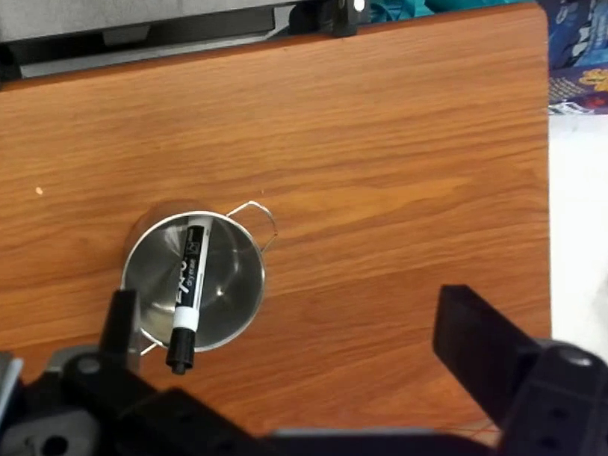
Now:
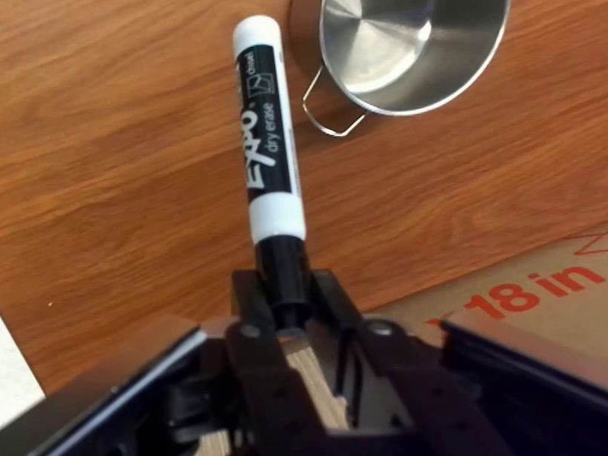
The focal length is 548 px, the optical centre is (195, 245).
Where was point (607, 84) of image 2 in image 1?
[372, 336]
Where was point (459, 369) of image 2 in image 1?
on the gripper
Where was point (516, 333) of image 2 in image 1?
moved
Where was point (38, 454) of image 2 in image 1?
on the gripper
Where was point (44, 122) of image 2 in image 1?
out of view
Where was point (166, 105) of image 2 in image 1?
[18, 296]
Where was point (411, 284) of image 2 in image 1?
out of view
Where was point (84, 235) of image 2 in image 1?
out of view
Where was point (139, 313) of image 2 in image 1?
out of view
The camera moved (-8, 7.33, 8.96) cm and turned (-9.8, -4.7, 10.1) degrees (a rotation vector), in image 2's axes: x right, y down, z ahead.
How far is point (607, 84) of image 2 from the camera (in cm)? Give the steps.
Match in image 1: (372, 336)
Lens distortion: small
Corrected for the turn = (372, 336) rotated by (9.8, 4.7, -10.1) degrees = (427, 206)
Shift in x = 427 − 607 = -180 px
Pixels from centre = 427 − 195 = 232 px
Depth = (focal length × move right − pixels from centre × move ahead) ÷ shift = (548 × (-8) − 232 × 8.96) ÷ (-180) = (-4384 − 2078.72) ÷ (-180) = -6462.72 ÷ (-180) = 35.9 cm
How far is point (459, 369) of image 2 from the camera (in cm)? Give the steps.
Match in image 1: it moves with the camera, so can't triangulate
Estimated depth ≈ 11.6 cm
